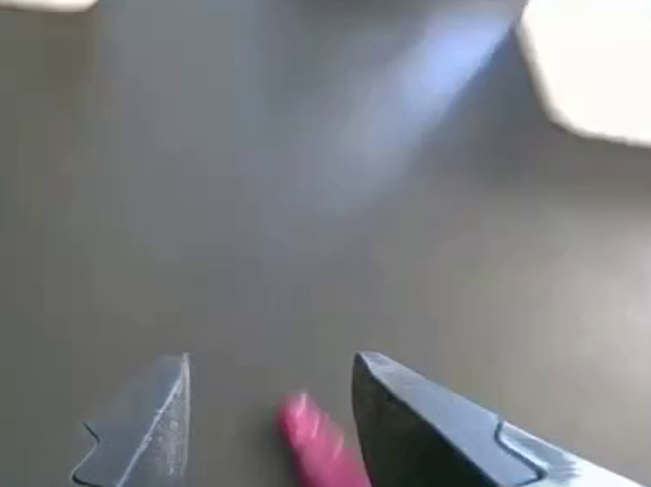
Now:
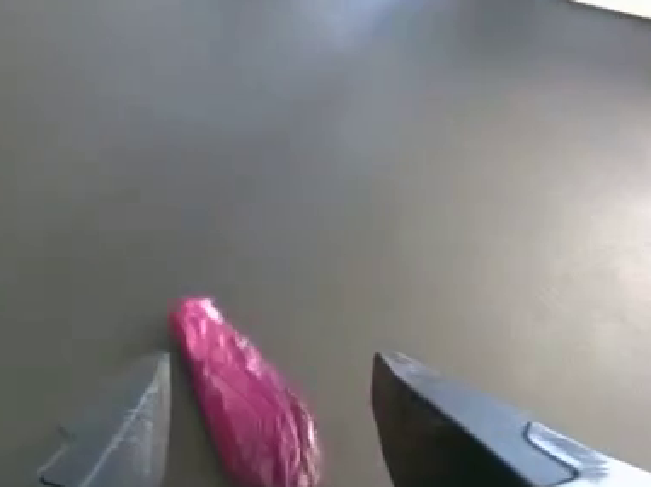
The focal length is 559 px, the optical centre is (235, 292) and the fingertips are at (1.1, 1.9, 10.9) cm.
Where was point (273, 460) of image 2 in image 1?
out of view
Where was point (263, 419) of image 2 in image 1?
[349, 486]
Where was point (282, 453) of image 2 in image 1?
out of view
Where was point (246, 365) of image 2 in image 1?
[337, 445]
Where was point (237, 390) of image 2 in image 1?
[326, 469]
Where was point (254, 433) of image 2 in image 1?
out of view
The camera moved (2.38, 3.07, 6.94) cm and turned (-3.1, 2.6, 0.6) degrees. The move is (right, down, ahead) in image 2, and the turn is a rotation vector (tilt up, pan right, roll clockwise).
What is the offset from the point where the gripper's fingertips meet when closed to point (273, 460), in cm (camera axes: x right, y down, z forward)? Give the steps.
Same point in image 1: out of view, so can't triangulate
Depth ~ 13.9 cm
Right of the camera = (x - centre x) * depth / focal length = (273 - 235) * 13.9 / 559 = 0.9 cm
Down from the camera = (y - centre y) * depth / focal length = (460 - 292) * 13.9 / 559 = 4.2 cm
From the fingertips = (right, down, depth) - fingertips = (0.9, 4.2, 13.9) - (1.1, 1.9, 10.9) = (-0.2, 2.3, 3.0) cm
Between the fingers? no
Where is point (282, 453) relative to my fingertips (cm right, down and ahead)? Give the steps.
Same point in image 1: out of view, so can't triangulate
Depth ~ 14.0 cm
Right of the camera = (x - centre x) * depth / focal length = (282 - 235) * 14.0 / 559 = 1.2 cm
Down from the camera = (y - centre y) * depth / focal length = (453 - 292) * 14.0 / 559 = 4.0 cm
From the fingertips = (right, down, depth) - fingertips = (1.2, 4.0, 14.0) - (1.1, 1.9, 10.9) = (0.1, 2.1, 3.1) cm
Between the fingers? no
